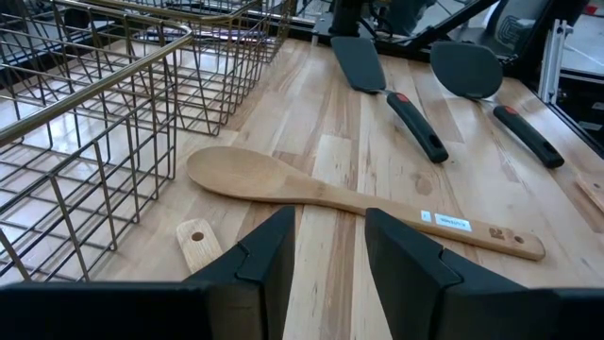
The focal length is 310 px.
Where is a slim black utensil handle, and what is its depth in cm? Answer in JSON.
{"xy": [504, 112], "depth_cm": 43.6}
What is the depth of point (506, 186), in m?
0.334
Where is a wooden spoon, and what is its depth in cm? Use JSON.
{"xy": [233, 171], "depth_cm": 28.8}
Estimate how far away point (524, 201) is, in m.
0.317
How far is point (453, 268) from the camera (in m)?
0.064
